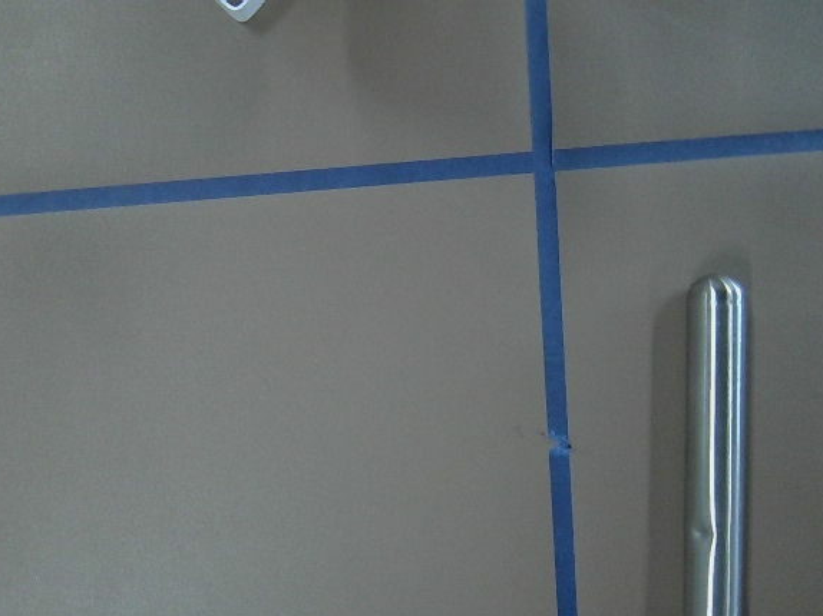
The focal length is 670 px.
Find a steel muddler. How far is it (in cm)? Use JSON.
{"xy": [714, 473], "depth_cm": 30.9}
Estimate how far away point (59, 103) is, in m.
0.313
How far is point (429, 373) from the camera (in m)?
0.322
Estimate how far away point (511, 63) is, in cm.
30.7
